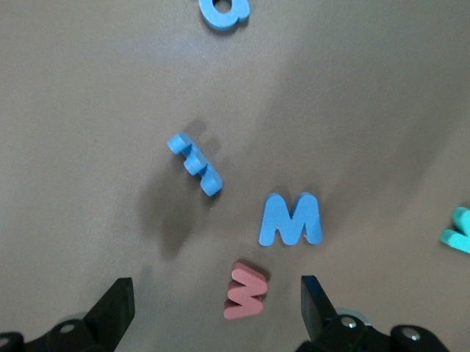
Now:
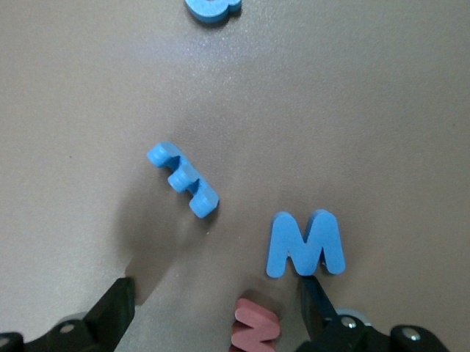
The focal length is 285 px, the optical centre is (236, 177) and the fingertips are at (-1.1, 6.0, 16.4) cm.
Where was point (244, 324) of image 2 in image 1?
[239, 282]
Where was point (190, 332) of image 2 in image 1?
[194, 289]
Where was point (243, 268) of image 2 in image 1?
[240, 237]
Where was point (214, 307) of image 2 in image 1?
[214, 269]
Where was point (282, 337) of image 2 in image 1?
[269, 294]
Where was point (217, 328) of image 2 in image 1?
[216, 286]
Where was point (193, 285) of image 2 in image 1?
[197, 251]
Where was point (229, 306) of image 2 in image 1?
[227, 267]
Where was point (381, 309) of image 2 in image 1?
[349, 273]
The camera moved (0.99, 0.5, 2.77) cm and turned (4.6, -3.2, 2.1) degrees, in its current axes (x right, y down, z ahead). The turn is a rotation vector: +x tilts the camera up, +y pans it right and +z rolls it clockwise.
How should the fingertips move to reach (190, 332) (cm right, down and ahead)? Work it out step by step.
Match in image 1: (194, 289)
Lens distortion: small
Corrected for the turn = (194, 289) rotated by (-4.6, 3.2, -2.1) degrees = (214, 317)
Disparity in x = 214 - 190 = 24 px
Pixels from centre = 214 - 236 = -22 px
Depth = (focal length × move right - pixels from centre × move ahead) / disparity = (285 × 0.99 - (-22) × 2.77) / 24 = (282.15 - (-60.94)) / 24 = 343.09 / 24 = 14.3 cm
Right of the camera = (x - centre x) × depth / focal length = (190 - 236) × 14.3 / 285 = -2.3 cm
Down from the camera = (y - centre y) × depth / focal length = (332 - 177) × 14.3 / 285 = 7.8 cm
Offset = (right, down, depth) - fingertips = (-2.3, 7.8, 14.3) - (-1.1, 6.0, 16.4) = (-1.2, 1.8, -2.1) cm
Between the fingers? maybe
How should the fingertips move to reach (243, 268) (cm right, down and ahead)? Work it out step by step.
Match in image 1: (240, 237)
Lens distortion: small
Corrected for the turn = (240, 237) rotated by (-4.6, 3.2, -2.1) degrees = (259, 261)
Disparity in x = 259 - 243 = 16 px
Pixels from centre = 259 - 236 = 23 px
Depth = (focal length × move right - pixels from centre × move ahead) / disparity = (285 × 0.99 - 23 × 2.77) / 16 = (282.15 - 63.71) / 16 = 218.44 / 16 = 13.7 cm
Right of the camera = (x - centre x) × depth / focal length = (243 - 236) × 13.7 / 285 = 0.3 cm
Down from the camera = (y - centre y) × depth / focal length = (268 - 177) × 13.7 / 285 = 4.4 cm
Offset = (right, down, depth) - fingertips = (0.3, 4.4, 13.7) - (-1.1, 6.0, 16.4) = (1.4, -1.6, -2.7) cm
Between the fingers? no
